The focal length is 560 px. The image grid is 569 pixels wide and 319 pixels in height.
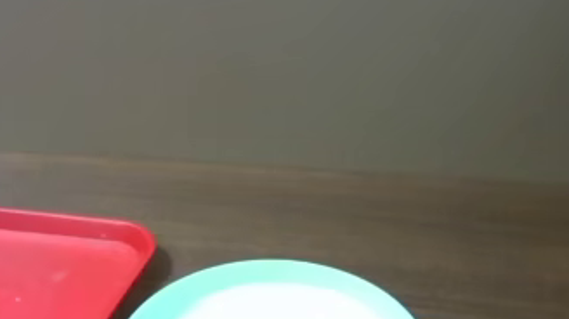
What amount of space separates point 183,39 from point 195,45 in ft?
0.047

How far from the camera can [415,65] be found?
57.4 centimetres

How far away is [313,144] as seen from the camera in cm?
62.4

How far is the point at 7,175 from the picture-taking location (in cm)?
59.9

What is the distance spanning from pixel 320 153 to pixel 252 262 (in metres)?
0.247

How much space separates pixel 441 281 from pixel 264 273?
0.462 ft

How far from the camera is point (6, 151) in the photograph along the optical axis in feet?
2.160

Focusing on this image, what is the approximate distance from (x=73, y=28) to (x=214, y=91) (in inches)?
6.34

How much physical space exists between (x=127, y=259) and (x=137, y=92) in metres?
0.236

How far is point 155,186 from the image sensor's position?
581mm

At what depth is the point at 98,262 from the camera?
44.6 cm

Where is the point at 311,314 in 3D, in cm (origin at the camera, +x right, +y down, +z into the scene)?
(1.8, 10.6, 37.8)

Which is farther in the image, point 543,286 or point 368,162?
point 368,162

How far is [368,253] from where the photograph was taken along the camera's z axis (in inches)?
18.34

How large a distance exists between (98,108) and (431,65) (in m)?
0.367

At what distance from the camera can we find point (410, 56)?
57.1 cm

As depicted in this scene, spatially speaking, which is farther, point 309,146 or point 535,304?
point 309,146

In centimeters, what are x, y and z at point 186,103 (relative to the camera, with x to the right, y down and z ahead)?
(-10.7, -6.1, 62.6)

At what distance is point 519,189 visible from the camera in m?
0.580

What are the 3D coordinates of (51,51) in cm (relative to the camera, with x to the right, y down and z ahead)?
(-25.3, -11.7, 62.2)
